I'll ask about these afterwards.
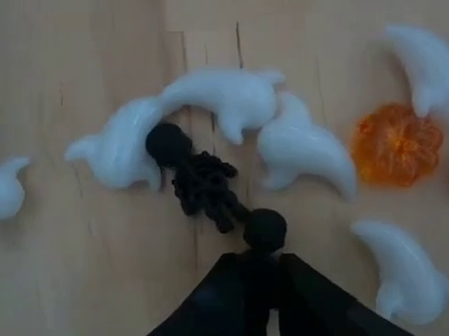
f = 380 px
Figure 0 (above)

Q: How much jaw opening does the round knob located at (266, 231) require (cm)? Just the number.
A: 1.2
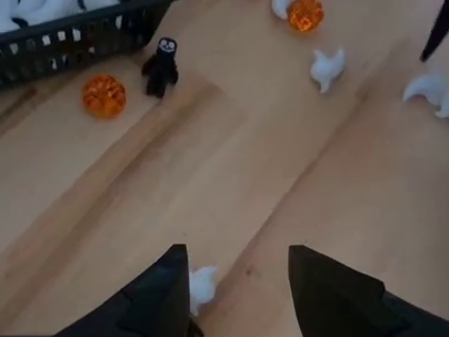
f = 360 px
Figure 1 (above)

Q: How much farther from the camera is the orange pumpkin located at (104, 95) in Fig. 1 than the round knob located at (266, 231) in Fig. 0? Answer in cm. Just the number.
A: 9.6
